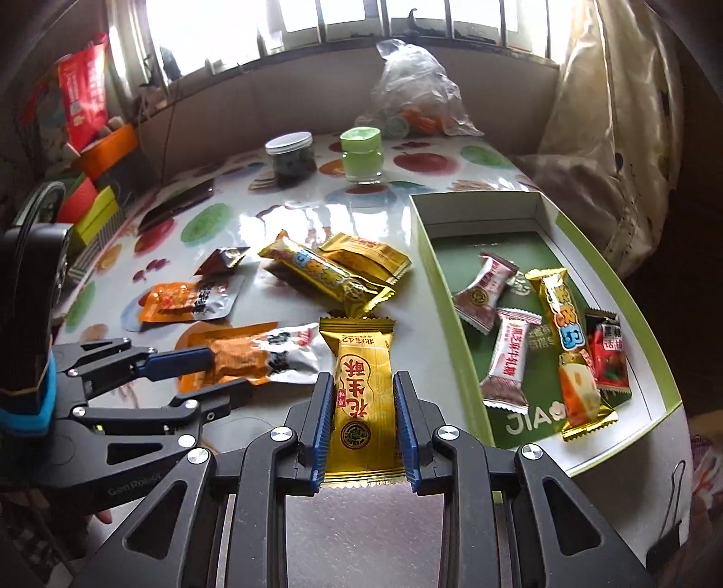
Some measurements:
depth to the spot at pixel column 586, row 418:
11.0 cm
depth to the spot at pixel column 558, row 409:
13.0 cm
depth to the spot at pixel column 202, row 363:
17.3 cm
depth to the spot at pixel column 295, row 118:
51.5 cm
